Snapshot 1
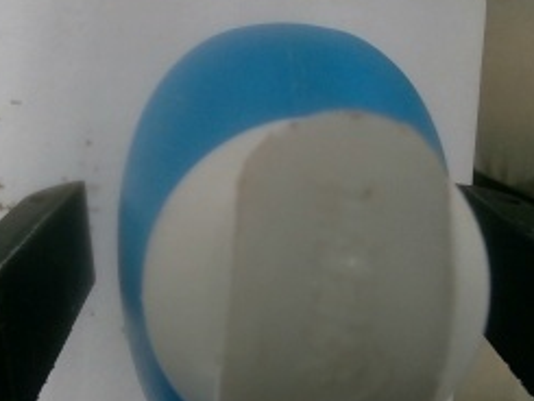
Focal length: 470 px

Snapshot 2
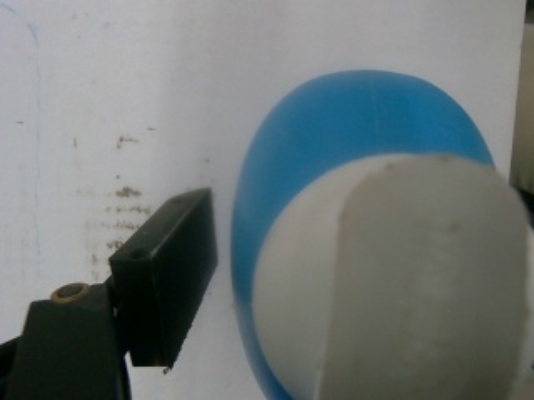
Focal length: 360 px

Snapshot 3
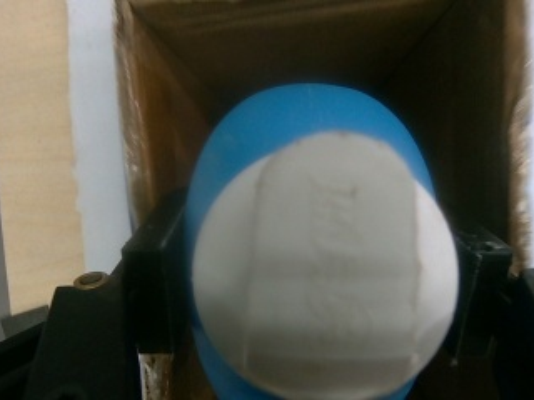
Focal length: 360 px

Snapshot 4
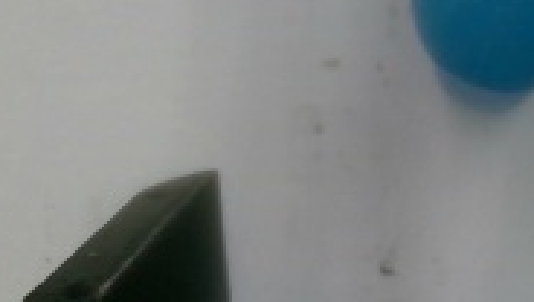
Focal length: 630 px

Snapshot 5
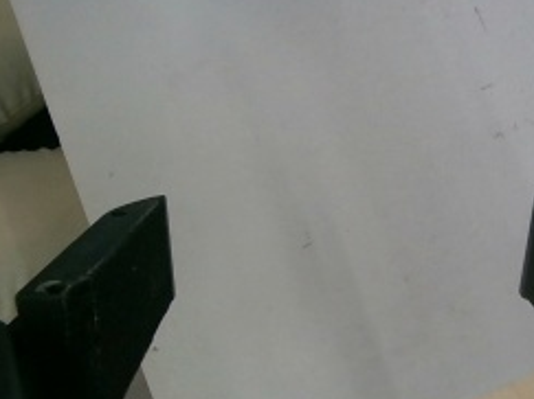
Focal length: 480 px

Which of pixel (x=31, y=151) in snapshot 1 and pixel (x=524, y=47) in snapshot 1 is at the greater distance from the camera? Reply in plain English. Comparing pixel (x=31, y=151) in snapshot 1 with pixel (x=524, y=47) in snapshot 1, the object at greater depth is pixel (x=524, y=47) in snapshot 1.
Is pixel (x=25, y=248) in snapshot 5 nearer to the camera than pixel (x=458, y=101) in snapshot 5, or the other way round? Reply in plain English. The nearer to the camera, of pixel (x=458, y=101) in snapshot 5 and pixel (x=25, y=248) in snapshot 5, is pixel (x=458, y=101) in snapshot 5.
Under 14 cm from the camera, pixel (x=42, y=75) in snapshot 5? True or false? false
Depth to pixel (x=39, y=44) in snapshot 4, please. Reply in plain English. Looking through the camera, pixel (x=39, y=44) in snapshot 4 is about 35.4 cm away.
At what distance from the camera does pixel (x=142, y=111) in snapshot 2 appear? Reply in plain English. Along the camera's viewing axis, pixel (x=142, y=111) in snapshot 2 is 23.7 cm out.
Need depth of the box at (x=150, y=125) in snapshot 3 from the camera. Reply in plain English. The depth of the box at (x=150, y=125) in snapshot 3 is 10.7 cm.
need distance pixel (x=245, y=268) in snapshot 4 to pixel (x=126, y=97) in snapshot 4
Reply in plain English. Between pixel (x=245, y=268) in snapshot 4 and pixel (x=126, y=97) in snapshot 4, the distance is 10.5 cm.
